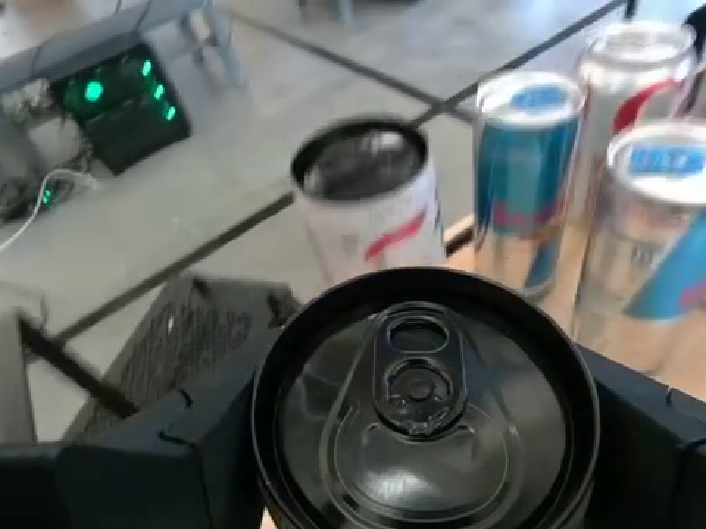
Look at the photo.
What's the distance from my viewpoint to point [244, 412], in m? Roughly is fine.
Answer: 0.08 m.
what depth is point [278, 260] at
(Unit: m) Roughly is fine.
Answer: 1.62 m.
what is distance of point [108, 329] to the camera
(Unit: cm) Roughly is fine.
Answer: 155 cm.
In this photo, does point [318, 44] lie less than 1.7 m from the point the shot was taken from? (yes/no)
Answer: No.
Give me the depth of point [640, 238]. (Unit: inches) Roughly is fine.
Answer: 7 in.
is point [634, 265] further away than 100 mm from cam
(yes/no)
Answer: Yes.
